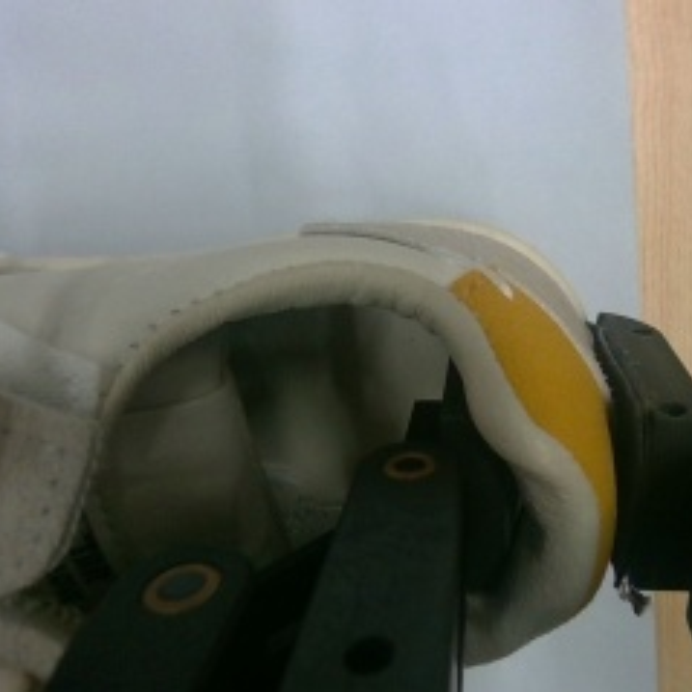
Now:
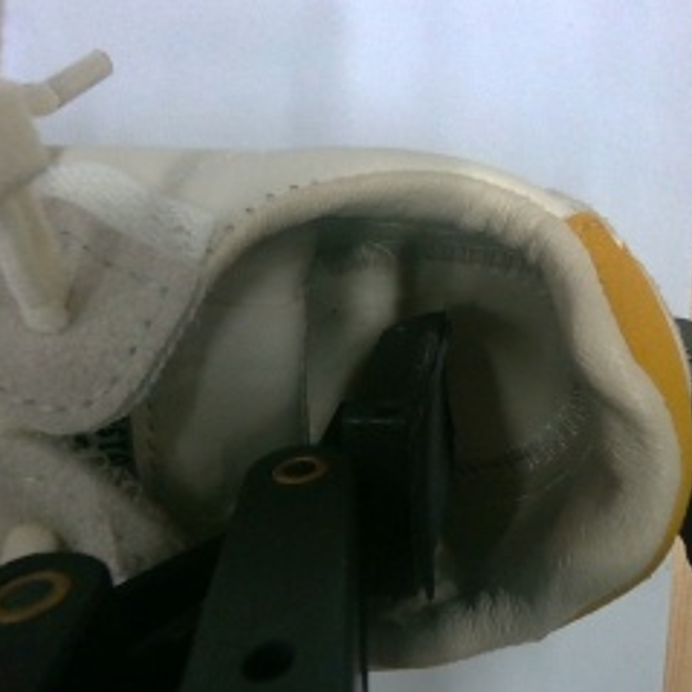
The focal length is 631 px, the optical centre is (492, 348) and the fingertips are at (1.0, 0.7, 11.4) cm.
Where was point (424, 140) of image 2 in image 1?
[367, 185]
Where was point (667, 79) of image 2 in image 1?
[592, 86]
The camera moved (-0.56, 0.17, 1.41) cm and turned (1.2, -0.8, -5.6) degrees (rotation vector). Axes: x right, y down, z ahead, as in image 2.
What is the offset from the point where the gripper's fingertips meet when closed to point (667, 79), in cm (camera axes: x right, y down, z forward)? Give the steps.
Match in image 1: (592, 86)
Lens distortion: small
Corrected for the turn = (592, 86) rotated by (-1.2, 0.8, 5.6) degrees = (625, 112)
Disparity in x = 625 - 667 = -42 px
Pixels from centre = 625 - 492 = 133 px
Depth = (focal length * move right - pixels from centre * move ahead) / disparity = (631 * (-0.56) - 133 * 1.41) / (-42) = (-353.36 - 187.53) / (-42) = -540.89 / (-42) = 12.9 cm
Right of the camera = (x - centre x) * depth / focal length = (667 - 492) * 12.9 / 631 = 3.6 cm
Down from the camera = (y - centre y) * depth / focal length = (79 - 348) * 12.9 / 631 = -5.5 cm
From the fingertips = (right, down, depth) - fingertips = (3.6, -5.5, 12.9) - (1.0, 0.7, 11.4) = (2.6, -6.2, 1.5) cm
Would closing now pinch that exact spot? no
